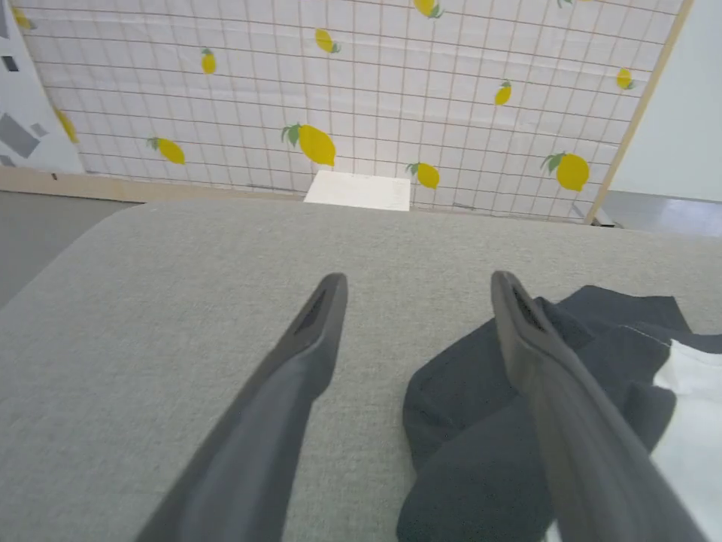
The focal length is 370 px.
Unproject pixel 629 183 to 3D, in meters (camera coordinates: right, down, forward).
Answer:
(0.783, -0.257, 0.976)

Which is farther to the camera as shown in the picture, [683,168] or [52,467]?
[683,168]

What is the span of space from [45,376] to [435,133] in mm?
740

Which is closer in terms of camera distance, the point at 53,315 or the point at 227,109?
the point at 53,315

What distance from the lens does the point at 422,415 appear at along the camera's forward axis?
0.19 m

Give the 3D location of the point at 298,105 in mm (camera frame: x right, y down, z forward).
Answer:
(-129, -349, 775)

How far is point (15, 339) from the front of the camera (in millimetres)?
258

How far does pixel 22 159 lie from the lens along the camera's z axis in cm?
95.0

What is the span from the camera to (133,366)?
0.761ft

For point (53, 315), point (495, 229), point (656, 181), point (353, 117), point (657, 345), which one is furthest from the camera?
point (656, 181)

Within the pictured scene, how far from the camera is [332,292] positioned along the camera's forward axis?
0.343 ft

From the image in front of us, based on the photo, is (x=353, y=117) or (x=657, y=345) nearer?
(x=657, y=345)

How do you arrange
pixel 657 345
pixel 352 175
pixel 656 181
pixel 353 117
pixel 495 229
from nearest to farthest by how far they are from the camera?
pixel 657 345 → pixel 495 229 → pixel 353 117 → pixel 352 175 → pixel 656 181

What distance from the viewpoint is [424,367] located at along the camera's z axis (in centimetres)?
21.1

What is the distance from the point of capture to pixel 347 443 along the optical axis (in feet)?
0.61

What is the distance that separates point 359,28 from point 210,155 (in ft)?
1.46

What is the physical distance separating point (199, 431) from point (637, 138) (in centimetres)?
116.2

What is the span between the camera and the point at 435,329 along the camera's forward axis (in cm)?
23.8

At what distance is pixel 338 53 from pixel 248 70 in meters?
0.19

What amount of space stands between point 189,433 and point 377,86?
0.71 m

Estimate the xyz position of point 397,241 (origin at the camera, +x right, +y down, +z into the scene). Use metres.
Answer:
(0.032, -0.027, 0.320)

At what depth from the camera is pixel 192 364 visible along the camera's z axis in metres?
0.23

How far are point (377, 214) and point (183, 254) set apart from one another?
0.17m
